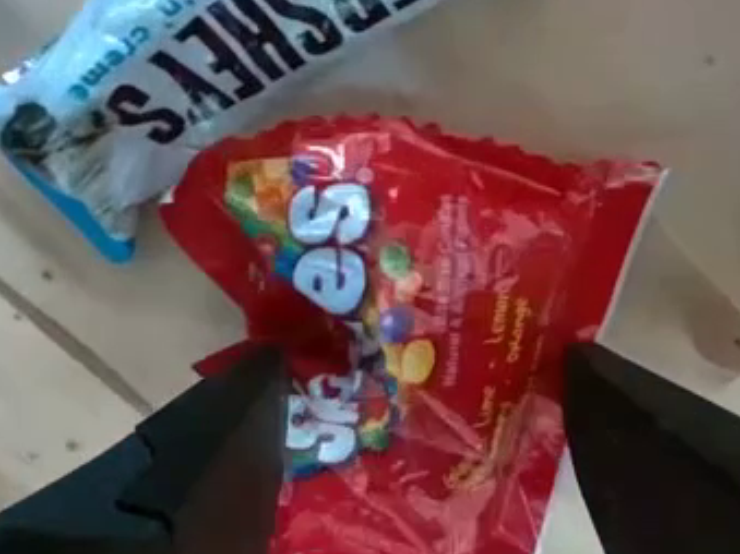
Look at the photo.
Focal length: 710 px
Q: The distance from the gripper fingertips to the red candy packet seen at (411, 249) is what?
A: approximately 2.6 centimeters
